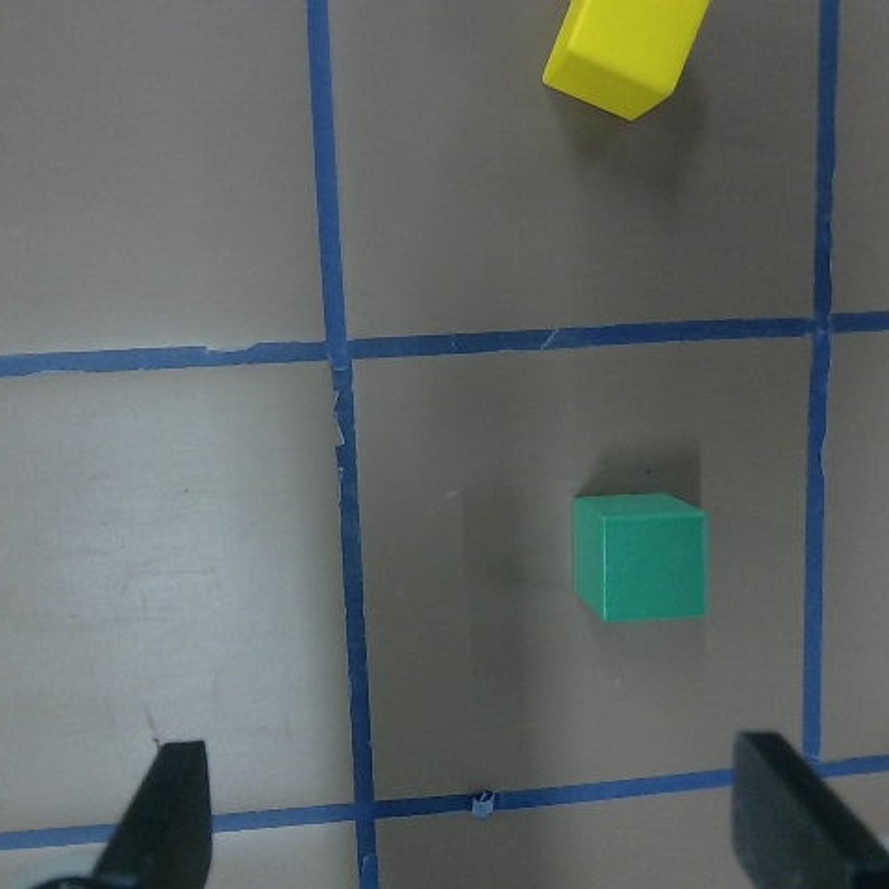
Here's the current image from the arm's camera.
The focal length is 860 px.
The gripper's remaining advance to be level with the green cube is 22.7 cm.
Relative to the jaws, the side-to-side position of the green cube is 9.7 cm to the right.
